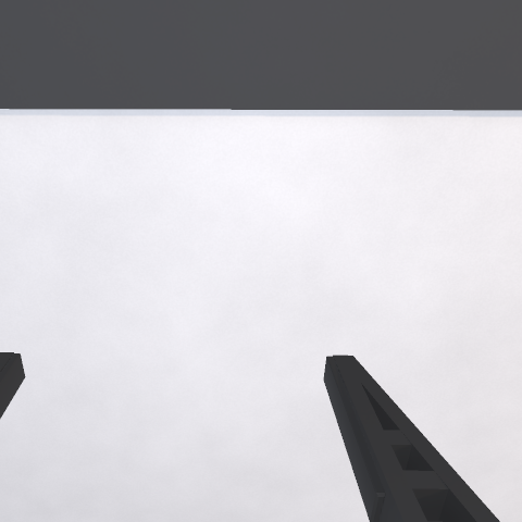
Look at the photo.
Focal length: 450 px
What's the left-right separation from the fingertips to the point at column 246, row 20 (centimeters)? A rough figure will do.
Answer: right by 2 cm
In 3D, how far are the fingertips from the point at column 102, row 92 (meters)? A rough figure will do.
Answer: 0.09 m
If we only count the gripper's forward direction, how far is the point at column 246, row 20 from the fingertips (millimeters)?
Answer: 57 mm
